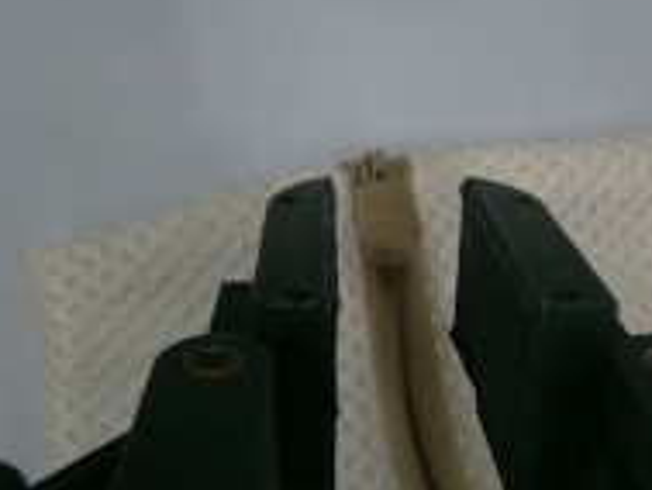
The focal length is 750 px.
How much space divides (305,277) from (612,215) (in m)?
0.092

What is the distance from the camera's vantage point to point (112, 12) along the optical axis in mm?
152

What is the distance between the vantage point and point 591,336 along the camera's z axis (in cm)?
7.2

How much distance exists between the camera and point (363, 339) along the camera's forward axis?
12.7 cm

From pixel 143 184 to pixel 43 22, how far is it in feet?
0.133

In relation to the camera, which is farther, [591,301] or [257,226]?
[257,226]

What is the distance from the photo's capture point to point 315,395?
74 mm

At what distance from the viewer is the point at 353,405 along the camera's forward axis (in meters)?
0.124

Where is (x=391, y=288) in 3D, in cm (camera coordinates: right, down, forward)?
(1.1, 0.7, 12.8)

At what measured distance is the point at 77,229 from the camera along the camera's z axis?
5.86 inches

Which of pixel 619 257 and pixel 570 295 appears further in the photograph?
pixel 619 257

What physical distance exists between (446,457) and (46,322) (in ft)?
0.263

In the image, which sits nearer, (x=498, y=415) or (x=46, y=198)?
(x=498, y=415)

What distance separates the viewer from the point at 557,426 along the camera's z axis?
7.4 cm

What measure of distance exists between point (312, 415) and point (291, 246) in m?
0.018

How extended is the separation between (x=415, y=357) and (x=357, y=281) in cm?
1.6

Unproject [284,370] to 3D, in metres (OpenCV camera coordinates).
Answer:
(-0.004, 0.012, 0.073)

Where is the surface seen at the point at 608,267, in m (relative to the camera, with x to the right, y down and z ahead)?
(0.053, 0.004, 0.139)

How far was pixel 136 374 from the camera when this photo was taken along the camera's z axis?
0.136m

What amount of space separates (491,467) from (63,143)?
0.101m

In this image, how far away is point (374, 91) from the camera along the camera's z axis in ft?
0.494
